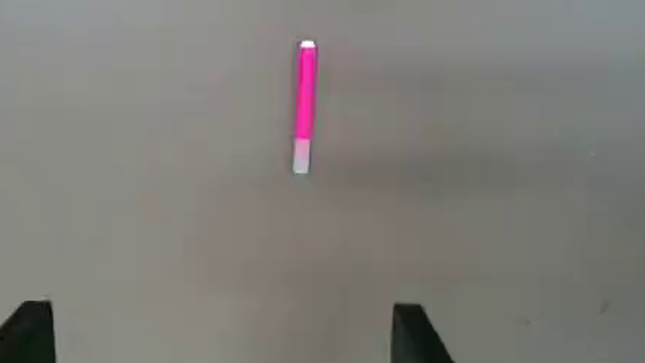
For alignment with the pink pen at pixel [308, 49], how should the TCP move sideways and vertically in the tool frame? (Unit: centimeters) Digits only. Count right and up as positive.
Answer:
5.1, 7.2
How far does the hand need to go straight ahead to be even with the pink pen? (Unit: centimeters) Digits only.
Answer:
42.0
